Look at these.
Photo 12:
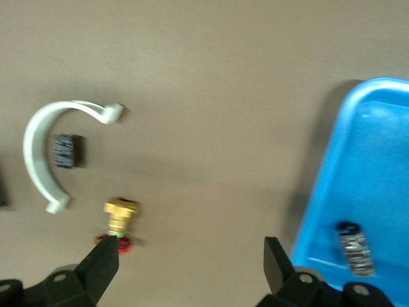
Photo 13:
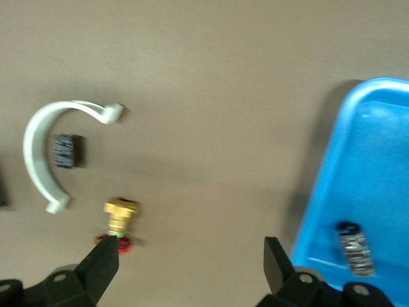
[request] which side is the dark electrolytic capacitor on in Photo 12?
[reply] Right.
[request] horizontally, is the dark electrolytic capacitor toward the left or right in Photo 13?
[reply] Right.
